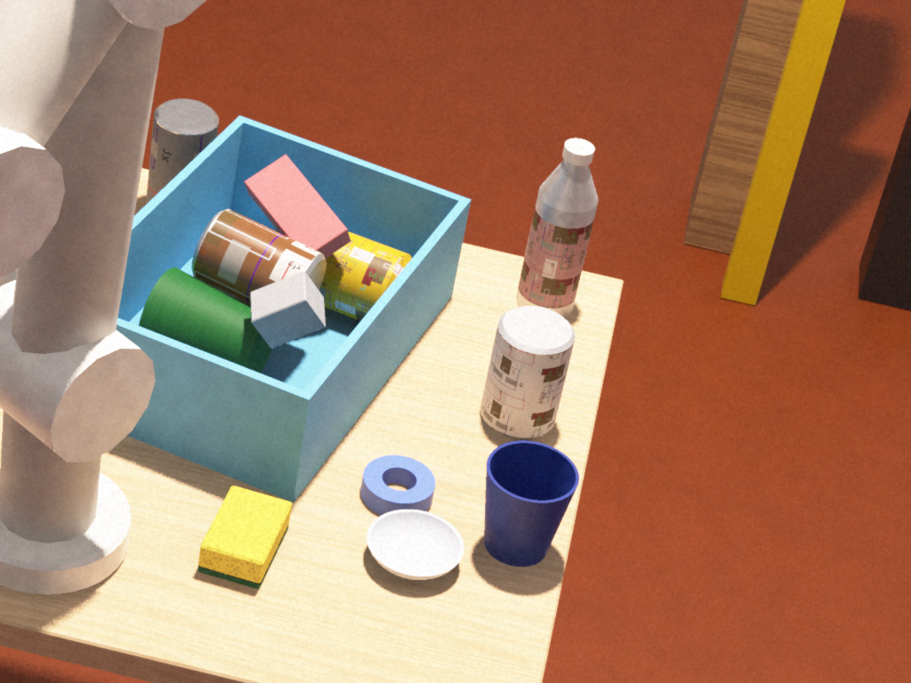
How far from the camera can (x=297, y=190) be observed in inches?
86.82

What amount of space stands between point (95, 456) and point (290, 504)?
21.8 centimetres

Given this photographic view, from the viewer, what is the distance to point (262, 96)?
4.06m

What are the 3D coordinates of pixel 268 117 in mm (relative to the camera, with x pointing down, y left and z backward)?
(-398, 333, -4008)

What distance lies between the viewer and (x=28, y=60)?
5.141ft

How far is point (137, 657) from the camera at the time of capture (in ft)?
6.10

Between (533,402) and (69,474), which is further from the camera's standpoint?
(533,402)

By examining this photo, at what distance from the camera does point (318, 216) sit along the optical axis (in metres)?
2.19

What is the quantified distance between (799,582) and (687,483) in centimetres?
24.2

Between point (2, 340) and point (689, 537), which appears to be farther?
point (689, 537)

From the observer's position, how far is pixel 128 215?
1.74 metres

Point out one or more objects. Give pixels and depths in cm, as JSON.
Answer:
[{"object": "bottle", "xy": [560, 233], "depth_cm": 225.9}, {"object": "block", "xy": [287, 309], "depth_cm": 205.7}]

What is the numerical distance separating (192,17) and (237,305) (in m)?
2.23

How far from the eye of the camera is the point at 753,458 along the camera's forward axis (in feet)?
11.32

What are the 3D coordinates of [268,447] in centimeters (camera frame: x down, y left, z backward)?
(9.5, 16.7, -201.3)

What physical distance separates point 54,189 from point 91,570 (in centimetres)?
42.4

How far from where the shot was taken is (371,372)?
213.2 centimetres
